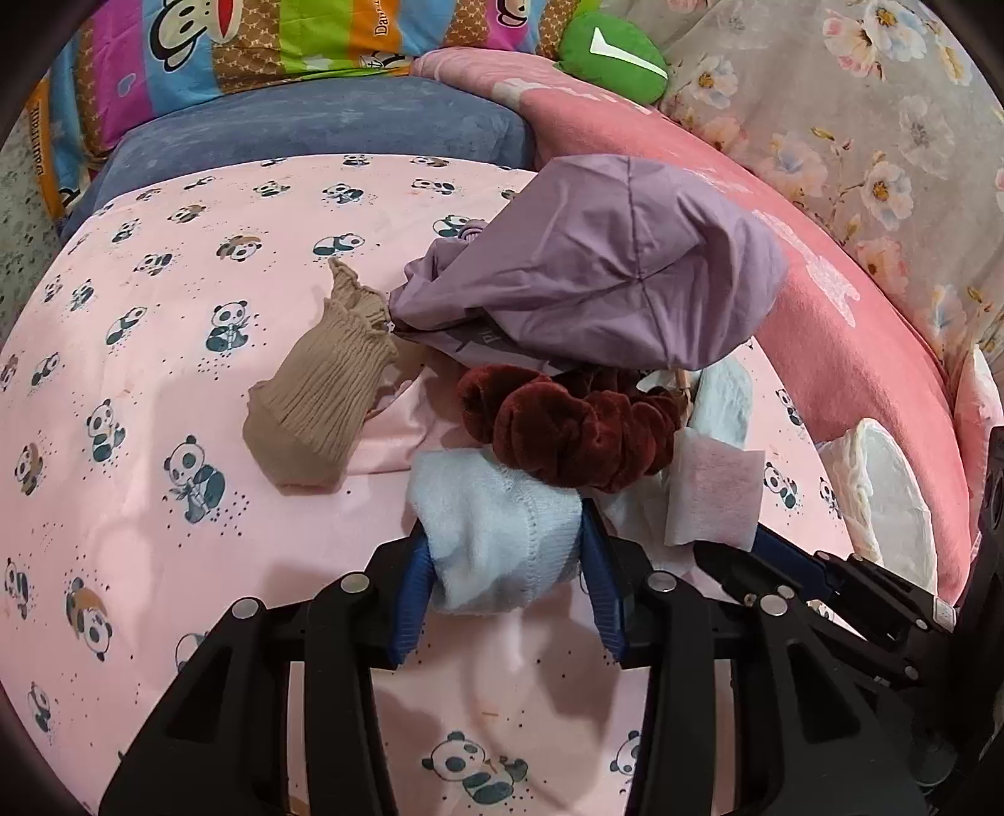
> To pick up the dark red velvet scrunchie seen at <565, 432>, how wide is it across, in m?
0.036
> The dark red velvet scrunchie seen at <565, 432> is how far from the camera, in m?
0.103
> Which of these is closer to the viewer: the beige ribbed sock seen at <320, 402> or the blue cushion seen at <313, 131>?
beige ribbed sock
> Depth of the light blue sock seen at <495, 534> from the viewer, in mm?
95
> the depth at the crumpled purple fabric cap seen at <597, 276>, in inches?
3.9
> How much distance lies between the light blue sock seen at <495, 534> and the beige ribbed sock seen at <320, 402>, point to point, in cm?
7.7
